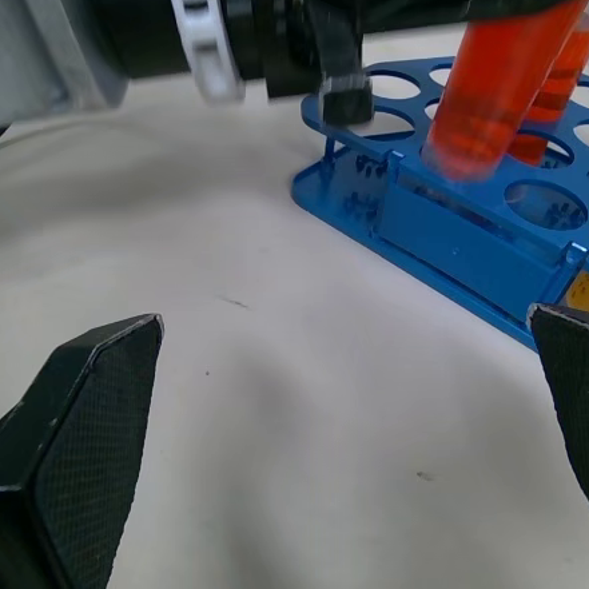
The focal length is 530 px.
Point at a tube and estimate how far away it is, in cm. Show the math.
Location: (489, 80)
Opposite edges: (459, 48), (538, 91)
Size in the image = √((538 − 459)² + (91 − 48)²) = 90 px
Physical size ≈ 2.9 cm
Distance = focal length × physical size ÷ size in the image = 530 × 2.9 ÷ 90 = 17.1 cm
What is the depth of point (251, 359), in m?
0.174
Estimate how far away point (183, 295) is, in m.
0.190
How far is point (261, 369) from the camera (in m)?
0.172
